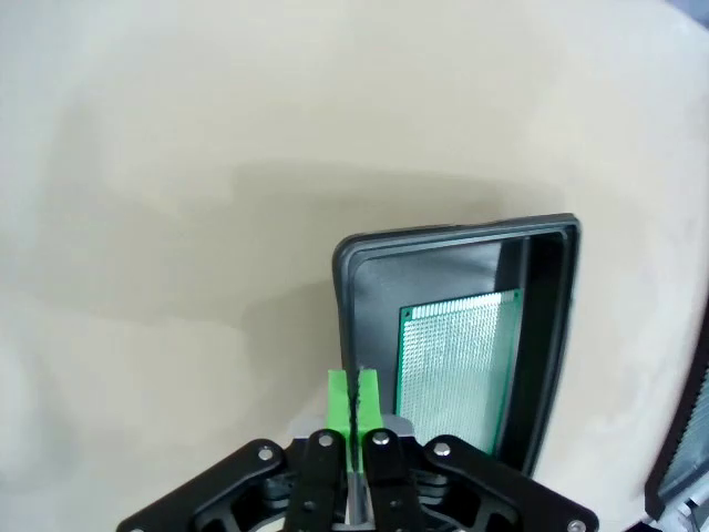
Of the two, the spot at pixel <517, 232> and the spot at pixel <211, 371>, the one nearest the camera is the spot at pixel <517, 232>.
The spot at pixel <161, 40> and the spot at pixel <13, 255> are 5.1 inches apart.
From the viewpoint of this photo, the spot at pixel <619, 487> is 12.5 inches away.
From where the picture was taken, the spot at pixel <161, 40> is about 5.7 inches away.
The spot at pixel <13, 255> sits 5.9 inches from the camera.
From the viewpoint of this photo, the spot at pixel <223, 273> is 7.0 inches away.
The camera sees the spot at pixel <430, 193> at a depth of 7.5 inches.
